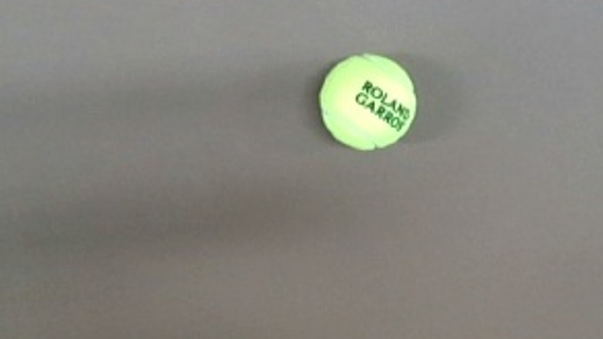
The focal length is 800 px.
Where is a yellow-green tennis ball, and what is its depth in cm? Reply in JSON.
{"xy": [365, 97], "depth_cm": 55.2}
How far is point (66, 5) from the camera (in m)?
0.598
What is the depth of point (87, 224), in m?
0.633
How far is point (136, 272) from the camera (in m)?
0.640
